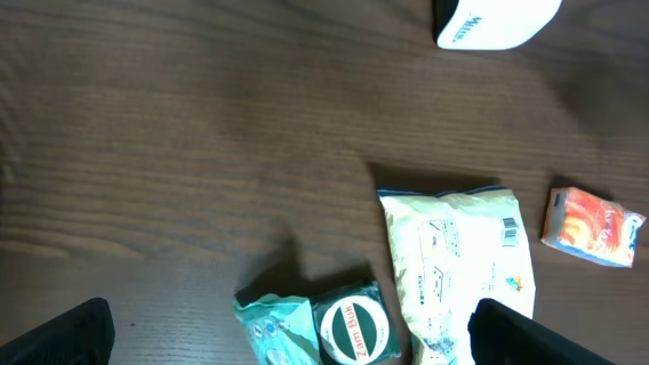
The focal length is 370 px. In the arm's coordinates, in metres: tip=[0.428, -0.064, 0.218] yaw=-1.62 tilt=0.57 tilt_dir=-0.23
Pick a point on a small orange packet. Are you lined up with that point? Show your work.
Small orange packet: at (591, 228)
Where the gripper would land: (255, 257)
Offset right in the image ~ 0.284 m
Offset up in the image ~ 0.027 m
Image right, in the arm's axes = (cos(yaw), sin(yaw)) = (cos(-1.62), sin(-1.62)) = (-0.049, -0.999)
Image up, in the arm's axes = (-sin(yaw), cos(yaw)) = (0.999, -0.049)
Move = offset right * image right + offset up * image up = 0.284 * (-0.049, -0.999) + 0.027 * (0.999, -0.049) = (0.013, -0.285) m
Goal = tip + move = (0.428, -0.064) + (0.013, -0.285) = (0.441, -0.349) m
Length of the move = sqrt(0.013**2 + (-0.285)**2) = 0.285 m
Lined up (within 0.02 m)? 0.285 >= 0.02, so no
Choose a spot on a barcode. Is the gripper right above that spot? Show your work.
Barcode: at (510, 224)
Where the gripper would land: (255, 257)
Offset right in the image ~ 0.201 m
Offset up in the image ~ 0.030 m
Image right, in the arm's axes = (cos(yaw), sin(yaw)) = (cos(-1.62), sin(-1.62)) = (-0.049, -0.999)
Image up, in the arm's axes = (-sin(yaw), cos(yaw)) = (0.999, -0.049)
Move = offset right * image right + offset up * image up = 0.201 * (-0.049, -0.999) + 0.030 * (0.999, -0.049) = (0.020, -0.202) m
Goal = tip + move = (0.428, -0.064) + (0.020, -0.202) = (0.448, -0.266) m
Length of the move = sqrt(0.020**2 + (-0.202)**2) = 0.203 m
Lined up (within 0.02 m)? 0.203 >= 0.02, so no
